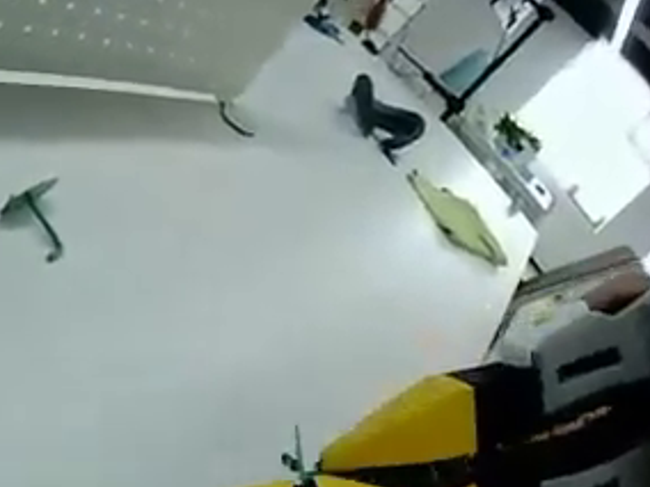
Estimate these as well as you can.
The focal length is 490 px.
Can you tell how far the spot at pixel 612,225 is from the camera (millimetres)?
5090 mm

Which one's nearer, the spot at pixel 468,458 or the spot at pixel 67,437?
the spot at pixel 468,458

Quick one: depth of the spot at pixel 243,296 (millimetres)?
345 mm

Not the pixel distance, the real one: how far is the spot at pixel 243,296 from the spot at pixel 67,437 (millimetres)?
177 mm

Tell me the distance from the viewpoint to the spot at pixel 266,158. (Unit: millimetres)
525 mm

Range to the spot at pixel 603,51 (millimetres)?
4710 mm

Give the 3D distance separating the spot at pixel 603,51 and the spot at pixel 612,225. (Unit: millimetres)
2065 mm

